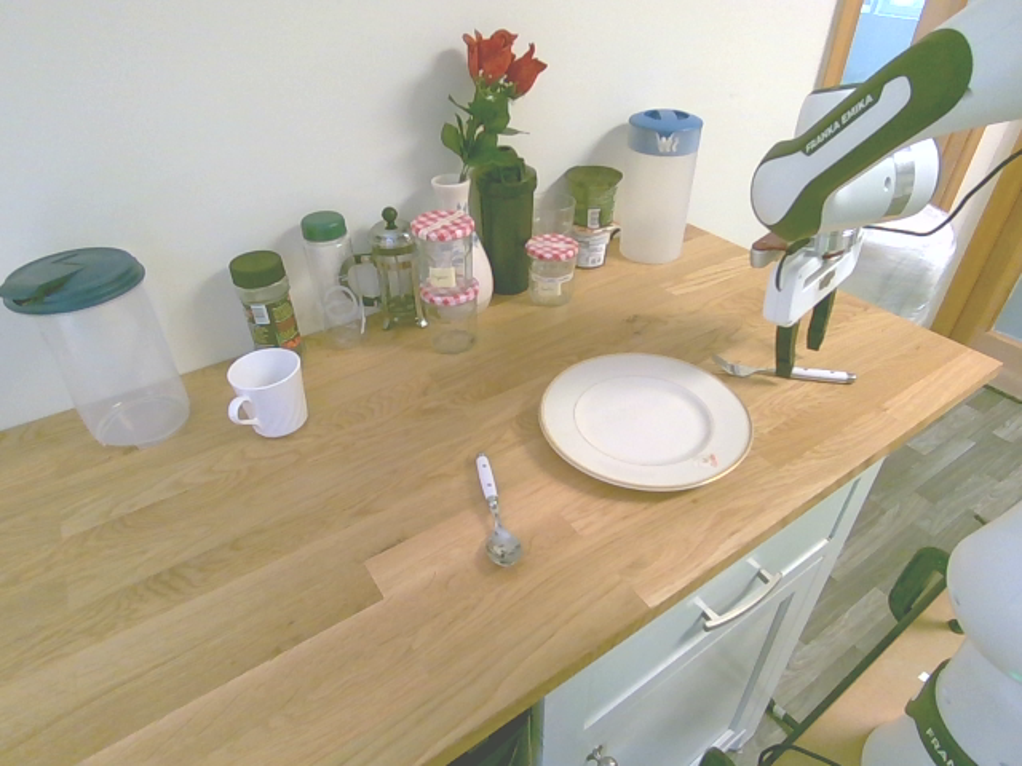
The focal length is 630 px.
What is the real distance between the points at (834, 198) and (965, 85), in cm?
15.1
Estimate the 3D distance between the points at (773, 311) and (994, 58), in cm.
34.8
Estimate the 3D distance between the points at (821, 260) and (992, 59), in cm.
33.7
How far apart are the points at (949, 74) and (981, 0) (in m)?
0.052
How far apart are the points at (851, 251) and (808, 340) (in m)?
0.132
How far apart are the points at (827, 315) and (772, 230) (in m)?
0.277
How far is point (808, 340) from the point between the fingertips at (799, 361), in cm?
4.2
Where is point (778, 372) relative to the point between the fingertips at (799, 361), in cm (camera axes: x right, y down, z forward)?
-3.9, 1.6, -2.4
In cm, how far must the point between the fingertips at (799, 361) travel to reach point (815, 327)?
5.3
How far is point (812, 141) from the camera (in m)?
0.567
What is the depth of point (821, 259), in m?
0.754
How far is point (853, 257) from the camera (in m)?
0.832
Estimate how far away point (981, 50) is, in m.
0.431
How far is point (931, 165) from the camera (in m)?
0.602
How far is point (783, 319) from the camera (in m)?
0.743
